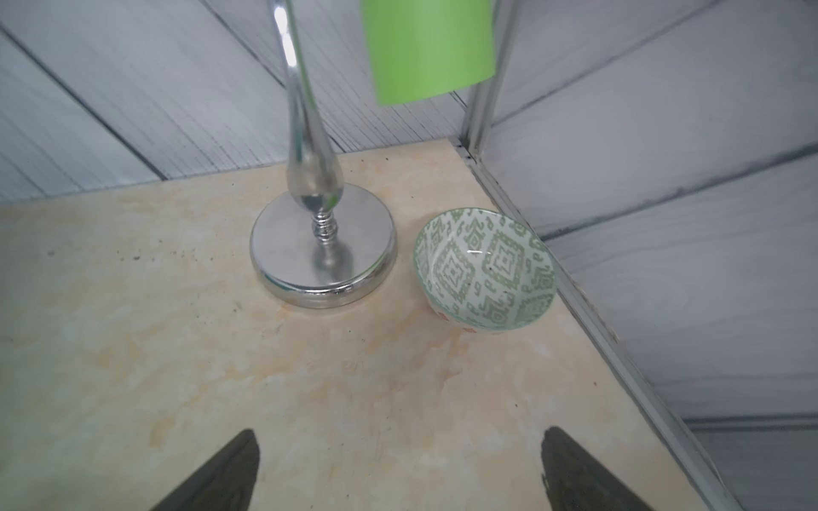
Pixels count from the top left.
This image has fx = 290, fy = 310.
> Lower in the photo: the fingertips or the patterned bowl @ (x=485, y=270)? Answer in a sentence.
The fingertips are lower in the photo.
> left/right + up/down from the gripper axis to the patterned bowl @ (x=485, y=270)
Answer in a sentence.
You'd move 6.9 cm right and 2.2 cm down.
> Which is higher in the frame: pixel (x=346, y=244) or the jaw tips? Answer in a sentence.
Pixel (x=346, y=244) is higher in the frame.
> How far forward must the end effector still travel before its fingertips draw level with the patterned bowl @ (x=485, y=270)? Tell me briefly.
16.0 cm.
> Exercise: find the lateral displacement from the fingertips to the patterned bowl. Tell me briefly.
About 6.9 cm right.
